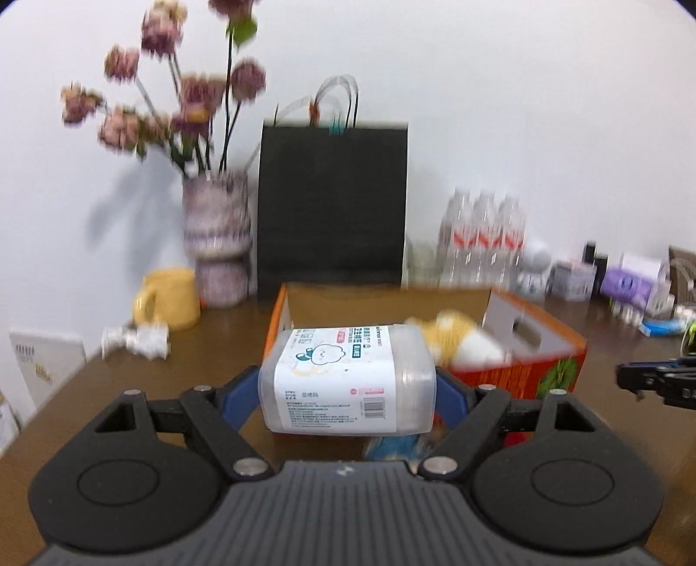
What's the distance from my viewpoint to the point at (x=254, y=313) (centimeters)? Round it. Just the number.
56
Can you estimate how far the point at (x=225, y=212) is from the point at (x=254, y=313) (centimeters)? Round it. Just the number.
18
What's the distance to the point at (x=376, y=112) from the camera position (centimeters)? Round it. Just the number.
60
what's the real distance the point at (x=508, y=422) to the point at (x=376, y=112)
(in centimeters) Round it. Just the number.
66
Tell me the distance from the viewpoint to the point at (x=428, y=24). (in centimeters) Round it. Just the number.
54
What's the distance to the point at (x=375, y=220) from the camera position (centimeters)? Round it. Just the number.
55
